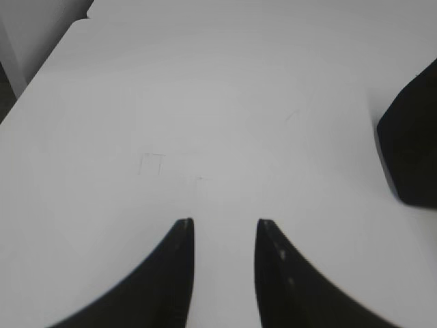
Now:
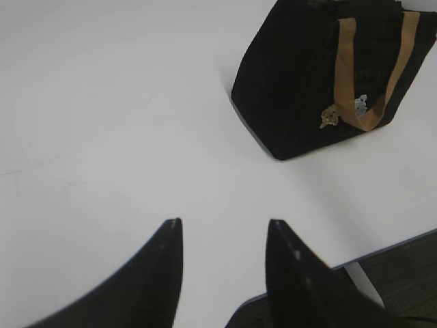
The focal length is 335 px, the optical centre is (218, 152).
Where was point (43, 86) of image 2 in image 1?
[196, 67]
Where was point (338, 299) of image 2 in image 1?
on the gripper
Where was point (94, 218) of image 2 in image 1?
[209, 195]
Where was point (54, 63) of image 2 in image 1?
[211, 49]
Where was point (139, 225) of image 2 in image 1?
[246, 216]
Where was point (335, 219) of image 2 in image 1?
out of view
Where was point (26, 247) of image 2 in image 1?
[151, 202]
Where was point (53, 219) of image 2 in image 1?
[177, 184]
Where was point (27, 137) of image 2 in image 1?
[174, 108]
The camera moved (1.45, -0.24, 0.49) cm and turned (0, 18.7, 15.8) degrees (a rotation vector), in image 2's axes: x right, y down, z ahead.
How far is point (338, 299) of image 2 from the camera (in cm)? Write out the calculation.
Match in image 1: it moves with the camera, so can't triangulate
Estimated depth ≈ 7.2 cm
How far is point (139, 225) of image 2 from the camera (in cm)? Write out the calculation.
Match in image 1: (246, 216)
Lens distortion: small
Without the rotation = (246, 216) rotated by (0, -18.7, -15.8) degrees = (153, 222)
Disparity in x = 153 − 139 = 14 px
Pixels from centre = 153 − 218 = -65 px
Depth = (focal length × move right − pixels from centre × move ahead) ÷ disparity = (335 × 1.45 − (-65) × 0.49) ÷ 14 = (485.75 − (-31.85)) ÷ 14 = 517.6 ÷ 14 = 37.0 cm
